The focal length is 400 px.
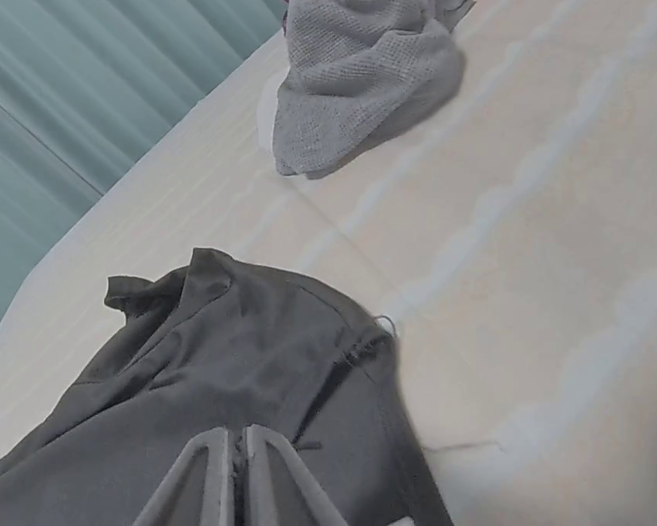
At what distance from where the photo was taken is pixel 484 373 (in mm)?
140

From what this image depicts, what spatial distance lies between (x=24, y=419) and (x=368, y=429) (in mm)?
405

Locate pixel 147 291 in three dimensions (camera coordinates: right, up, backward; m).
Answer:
(-0.135, -0.024, -0.281)

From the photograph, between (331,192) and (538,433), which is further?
(331,192)

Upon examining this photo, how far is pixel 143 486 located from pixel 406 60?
0.298 meters

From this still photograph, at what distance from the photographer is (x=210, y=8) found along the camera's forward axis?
1247 millimetres

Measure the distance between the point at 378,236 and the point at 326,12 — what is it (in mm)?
176

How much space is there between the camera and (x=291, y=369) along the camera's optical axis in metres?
0.184

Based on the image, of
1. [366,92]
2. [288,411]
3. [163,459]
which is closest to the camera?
[288,411]

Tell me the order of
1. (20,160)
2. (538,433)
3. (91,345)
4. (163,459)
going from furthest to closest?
1. (20,160)
2. (91,345)
3. (163,459)
4. (538,433)

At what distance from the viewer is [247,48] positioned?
4.501ft

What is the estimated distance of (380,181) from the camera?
25.0 centimetres

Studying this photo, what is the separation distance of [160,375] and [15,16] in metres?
1.566

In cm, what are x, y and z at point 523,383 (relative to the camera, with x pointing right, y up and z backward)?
(6.6, -4.0, -13.0)

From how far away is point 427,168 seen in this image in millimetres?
230

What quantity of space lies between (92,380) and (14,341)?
580 millimetres

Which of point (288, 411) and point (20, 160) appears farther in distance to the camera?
point (20, 160)

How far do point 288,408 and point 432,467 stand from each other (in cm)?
6.8

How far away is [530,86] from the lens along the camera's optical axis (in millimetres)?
217

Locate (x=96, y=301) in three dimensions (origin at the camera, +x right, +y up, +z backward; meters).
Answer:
(-0.290, -0.054, -0.448)

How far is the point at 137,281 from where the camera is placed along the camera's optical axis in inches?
11.01

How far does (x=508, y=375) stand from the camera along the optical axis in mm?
134

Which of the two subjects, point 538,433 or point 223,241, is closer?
point 538,433
